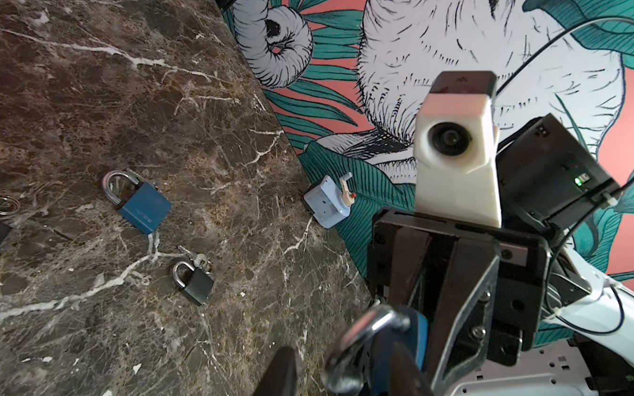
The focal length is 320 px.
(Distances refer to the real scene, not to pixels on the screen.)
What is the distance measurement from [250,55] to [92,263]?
1.922 feet

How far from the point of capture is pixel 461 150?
0.152m

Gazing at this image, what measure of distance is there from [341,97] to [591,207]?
56.4 centimetres

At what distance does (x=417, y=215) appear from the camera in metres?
0.204

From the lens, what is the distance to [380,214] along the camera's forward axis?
21.4cm

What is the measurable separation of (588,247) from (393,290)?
0.692 meters

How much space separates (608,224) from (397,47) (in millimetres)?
530

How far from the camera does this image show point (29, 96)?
1.063 ft

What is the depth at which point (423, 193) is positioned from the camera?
19.3cm

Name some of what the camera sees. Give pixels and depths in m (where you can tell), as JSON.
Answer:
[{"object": "ring", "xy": [5, 205]}, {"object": "shackle", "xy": [360, 337]}, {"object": "key", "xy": [197, 257], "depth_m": 0.408}]

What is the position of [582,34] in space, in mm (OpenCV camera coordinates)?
(464, -266, 511)

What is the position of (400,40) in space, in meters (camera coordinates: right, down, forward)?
(0.173, -0.303, 0.628)

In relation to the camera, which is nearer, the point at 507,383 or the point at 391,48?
the point at 507,383

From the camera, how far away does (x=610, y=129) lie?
0.538m

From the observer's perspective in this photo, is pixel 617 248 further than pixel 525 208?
Yes

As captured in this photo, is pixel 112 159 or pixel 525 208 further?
pixel 112 159

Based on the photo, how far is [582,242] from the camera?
61.9cm

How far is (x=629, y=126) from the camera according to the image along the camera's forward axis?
1.722 feet
